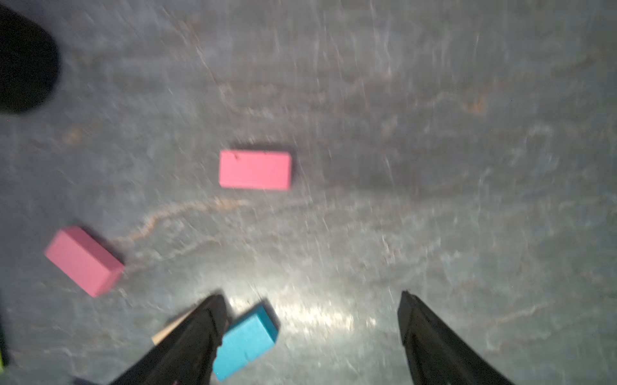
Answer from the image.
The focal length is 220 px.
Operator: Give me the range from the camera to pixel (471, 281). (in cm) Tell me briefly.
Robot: Approximately 19.3 cm.
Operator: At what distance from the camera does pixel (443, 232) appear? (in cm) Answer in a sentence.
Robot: Pixel (443, 232) sits about 19.4 cm away.
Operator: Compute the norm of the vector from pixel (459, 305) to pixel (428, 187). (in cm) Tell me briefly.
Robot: Just about 10.1 cm.
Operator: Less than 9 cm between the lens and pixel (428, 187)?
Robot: No
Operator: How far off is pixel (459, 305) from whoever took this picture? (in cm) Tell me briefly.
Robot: About 19.3 cm.
